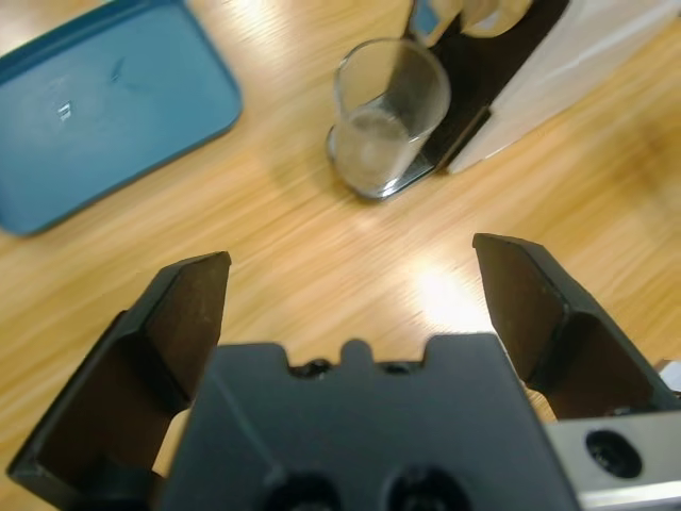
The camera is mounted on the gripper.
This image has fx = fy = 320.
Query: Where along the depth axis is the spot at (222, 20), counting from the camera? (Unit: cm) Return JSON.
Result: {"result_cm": 30.9}
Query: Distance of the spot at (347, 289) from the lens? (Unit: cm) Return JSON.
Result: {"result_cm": 28.6}
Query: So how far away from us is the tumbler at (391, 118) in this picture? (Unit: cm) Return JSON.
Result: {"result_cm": 28.2}
